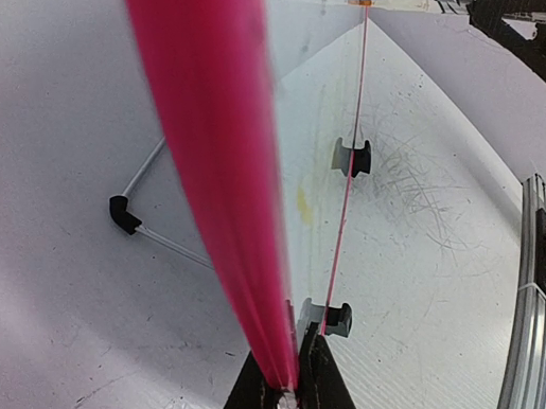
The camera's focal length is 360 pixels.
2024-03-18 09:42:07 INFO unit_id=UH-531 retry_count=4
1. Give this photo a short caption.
Pink strip and cord by white panel
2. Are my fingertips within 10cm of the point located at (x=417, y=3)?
No.
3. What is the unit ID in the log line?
UH-531
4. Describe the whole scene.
A bright pink strip, blurred toward the top, runs down to dark gripper fingers at the bottom of the view. Behind it is a scuffed white surface with two dark spool-like pegs and a thin pink cord running past them. A thin pale rod with a black elbow joint is on the left, and a metallic bar is at the right edge.
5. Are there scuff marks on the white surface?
Yes, the white surface has visible scuff marks.
